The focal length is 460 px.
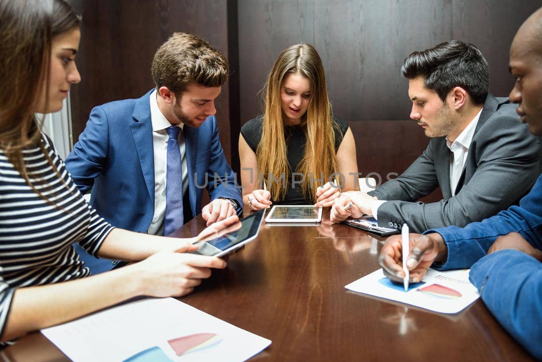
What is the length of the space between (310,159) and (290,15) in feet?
6.88

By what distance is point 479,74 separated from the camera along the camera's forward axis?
6.54 feet

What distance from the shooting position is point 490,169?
68.0 inches

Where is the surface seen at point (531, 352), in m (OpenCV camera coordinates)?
(0.45, 0.29, 0.77)

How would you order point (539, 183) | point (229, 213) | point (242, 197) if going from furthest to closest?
1. point (242, 197)
2. point (229, 213)
3. point (539, 183)

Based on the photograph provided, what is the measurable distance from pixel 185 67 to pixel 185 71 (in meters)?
0.02

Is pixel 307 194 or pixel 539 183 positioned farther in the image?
pixel 307 194

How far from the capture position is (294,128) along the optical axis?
288cm

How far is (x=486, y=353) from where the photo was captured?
804 mm

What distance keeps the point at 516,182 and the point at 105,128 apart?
175 cm

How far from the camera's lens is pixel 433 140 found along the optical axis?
93.1 inches

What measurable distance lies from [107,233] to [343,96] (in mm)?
3204

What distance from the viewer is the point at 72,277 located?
125 cm

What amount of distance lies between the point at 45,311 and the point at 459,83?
180cm

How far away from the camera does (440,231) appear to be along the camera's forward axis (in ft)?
4.29

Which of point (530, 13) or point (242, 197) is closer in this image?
point (242, 197)

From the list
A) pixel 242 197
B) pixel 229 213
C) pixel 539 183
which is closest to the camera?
pixel 539 183

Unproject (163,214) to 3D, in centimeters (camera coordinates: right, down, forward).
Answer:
(-51, 16, 223)

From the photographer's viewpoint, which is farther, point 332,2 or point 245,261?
point 332,2

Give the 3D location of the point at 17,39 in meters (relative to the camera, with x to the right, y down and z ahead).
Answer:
(-0.54, -0.31, 1.03)

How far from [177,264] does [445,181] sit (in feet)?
5.20

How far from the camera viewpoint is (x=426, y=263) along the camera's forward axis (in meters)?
1.21

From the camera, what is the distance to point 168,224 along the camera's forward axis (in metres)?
2.23
